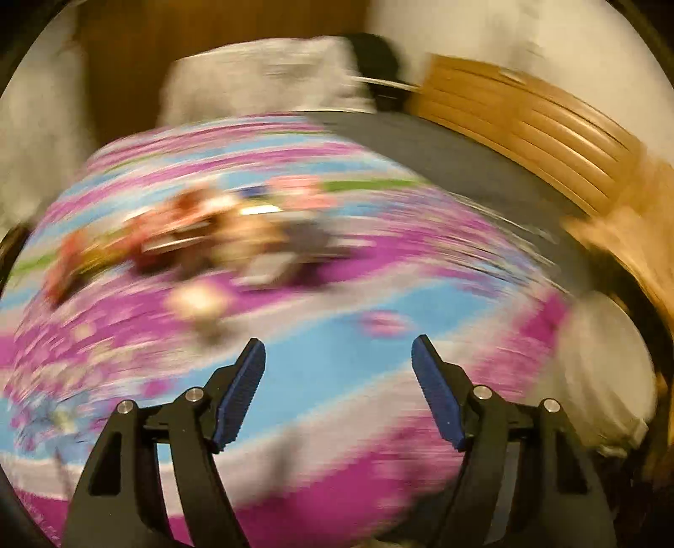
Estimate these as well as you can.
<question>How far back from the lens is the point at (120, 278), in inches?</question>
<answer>Around 9.4in.</answer>
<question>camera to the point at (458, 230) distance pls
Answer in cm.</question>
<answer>I'd say 43.0cm.</answer>
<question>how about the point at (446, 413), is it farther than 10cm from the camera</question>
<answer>No.</answer>
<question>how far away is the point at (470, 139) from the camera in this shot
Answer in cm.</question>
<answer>It's 117.8cm away.</answer>
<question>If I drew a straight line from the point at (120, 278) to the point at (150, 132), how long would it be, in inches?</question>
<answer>Around 41.7in.</answer>
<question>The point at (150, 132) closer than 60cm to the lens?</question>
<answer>No.</answer>
